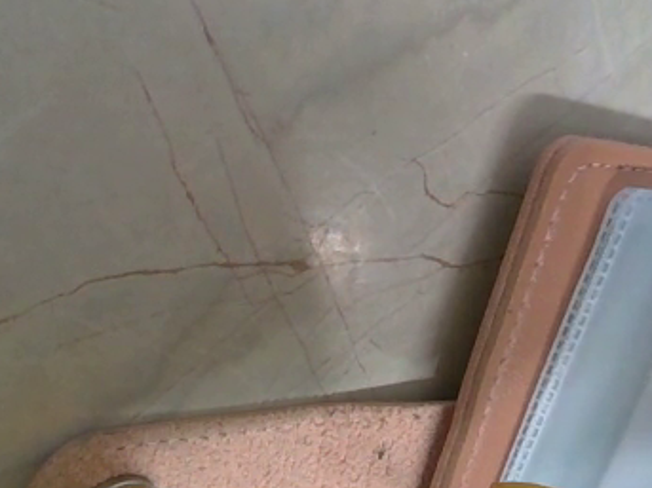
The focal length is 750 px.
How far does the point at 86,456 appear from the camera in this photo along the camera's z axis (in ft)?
0.285

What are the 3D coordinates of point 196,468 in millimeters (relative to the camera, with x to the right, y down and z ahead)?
(-17, 29, 96)

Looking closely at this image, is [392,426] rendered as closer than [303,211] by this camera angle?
No

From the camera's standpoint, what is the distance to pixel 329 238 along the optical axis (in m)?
0.091

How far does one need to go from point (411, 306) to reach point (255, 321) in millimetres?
24

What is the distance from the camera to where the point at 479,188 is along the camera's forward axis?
0.100 m

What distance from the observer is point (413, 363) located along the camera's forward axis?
108 millimetres

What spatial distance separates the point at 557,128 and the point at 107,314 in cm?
6.4

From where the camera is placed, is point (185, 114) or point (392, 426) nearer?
point (185, 114)

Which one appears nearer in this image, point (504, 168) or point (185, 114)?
point (185, 114)

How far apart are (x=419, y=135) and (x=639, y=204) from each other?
0.112 ft

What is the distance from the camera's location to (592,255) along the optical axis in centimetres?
10.3

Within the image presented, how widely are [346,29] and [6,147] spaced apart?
0.037 metres

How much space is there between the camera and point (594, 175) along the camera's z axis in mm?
98

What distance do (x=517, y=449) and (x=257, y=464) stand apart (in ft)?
0.132

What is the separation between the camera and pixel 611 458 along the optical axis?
0.130 m

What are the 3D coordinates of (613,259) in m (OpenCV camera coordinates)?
(0.040, 0.002, 0.105)

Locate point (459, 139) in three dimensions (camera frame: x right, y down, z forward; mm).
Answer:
(17, -13, 95)

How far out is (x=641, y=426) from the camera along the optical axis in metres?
0.130

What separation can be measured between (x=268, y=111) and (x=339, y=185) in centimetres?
1.4

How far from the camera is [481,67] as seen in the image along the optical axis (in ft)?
0.301
